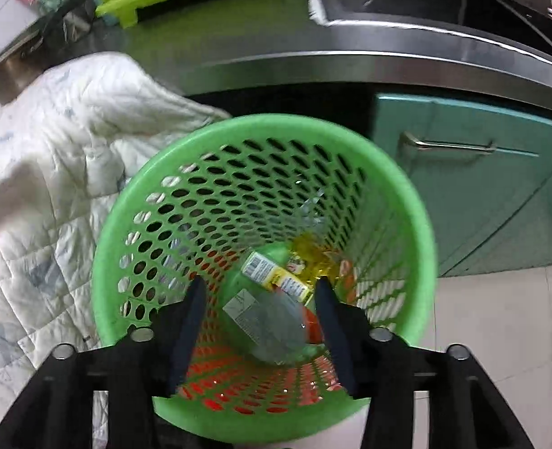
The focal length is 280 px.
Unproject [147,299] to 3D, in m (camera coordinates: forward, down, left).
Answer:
(0.255, 0.078, 0.129)

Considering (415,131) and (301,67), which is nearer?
(301,67)

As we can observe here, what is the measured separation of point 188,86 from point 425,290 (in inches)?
10.41

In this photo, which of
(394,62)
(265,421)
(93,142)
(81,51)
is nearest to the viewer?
(265,421)

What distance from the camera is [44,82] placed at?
0.305 metres

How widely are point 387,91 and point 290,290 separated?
0.885 ft

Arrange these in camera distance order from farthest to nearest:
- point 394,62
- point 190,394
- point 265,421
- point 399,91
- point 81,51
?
point 81,51, point 399,91, point 394,62, point 190,394, point 265,421

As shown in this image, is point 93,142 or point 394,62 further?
point 93,142

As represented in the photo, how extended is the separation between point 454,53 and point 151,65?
30.9 cm

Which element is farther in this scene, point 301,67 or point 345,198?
point 345,198

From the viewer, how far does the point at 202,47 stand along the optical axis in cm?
23.7

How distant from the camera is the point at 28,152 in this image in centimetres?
19.7

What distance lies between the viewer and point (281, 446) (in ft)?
2.120

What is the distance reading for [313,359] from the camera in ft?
1.130

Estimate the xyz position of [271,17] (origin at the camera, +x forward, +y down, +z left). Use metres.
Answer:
(0.251, -0.233, 0.001)

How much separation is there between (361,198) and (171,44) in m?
0.270

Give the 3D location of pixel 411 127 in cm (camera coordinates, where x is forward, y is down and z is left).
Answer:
(26.1, -10.2, -14.8)

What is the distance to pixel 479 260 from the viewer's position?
0.622 m

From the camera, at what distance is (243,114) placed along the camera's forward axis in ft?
0.944

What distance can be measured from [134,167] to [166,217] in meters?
0.124

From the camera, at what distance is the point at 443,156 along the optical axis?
29.2 centimetres

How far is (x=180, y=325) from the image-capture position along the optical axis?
0.286 ft

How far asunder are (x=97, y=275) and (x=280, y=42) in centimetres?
26.7
